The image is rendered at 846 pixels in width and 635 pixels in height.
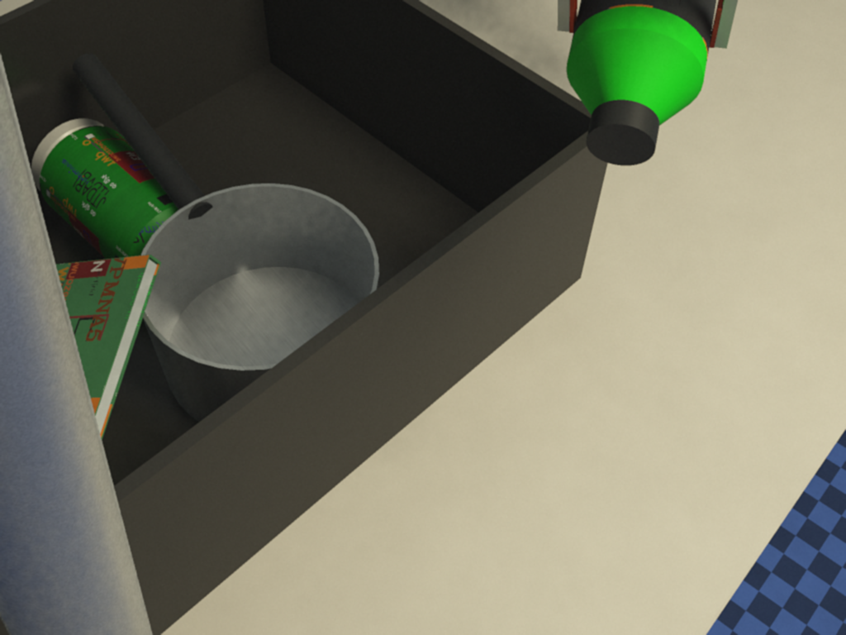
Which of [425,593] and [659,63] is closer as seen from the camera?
[659,63]

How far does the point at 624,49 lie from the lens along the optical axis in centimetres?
42.0

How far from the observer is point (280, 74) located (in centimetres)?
96.9

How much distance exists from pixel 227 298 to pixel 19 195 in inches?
24.29

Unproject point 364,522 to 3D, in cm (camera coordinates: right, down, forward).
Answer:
(-4.1, 14.3, 68.6)

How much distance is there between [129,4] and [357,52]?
0.632 ft

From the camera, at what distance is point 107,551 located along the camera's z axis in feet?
0.874

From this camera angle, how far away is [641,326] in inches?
31.30

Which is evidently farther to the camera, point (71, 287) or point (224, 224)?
point (224, 224)

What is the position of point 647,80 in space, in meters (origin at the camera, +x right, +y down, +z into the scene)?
(0.096, -0.101, 0.420)

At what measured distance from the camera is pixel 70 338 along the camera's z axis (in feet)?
0.709

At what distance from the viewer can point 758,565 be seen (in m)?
1.626

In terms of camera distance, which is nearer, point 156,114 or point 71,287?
point 71,287

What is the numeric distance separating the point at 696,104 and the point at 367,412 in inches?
19.75

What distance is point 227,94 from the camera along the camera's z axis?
94.9cm

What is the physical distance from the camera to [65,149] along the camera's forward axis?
2.571 feet

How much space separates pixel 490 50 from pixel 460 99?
6.3 cm
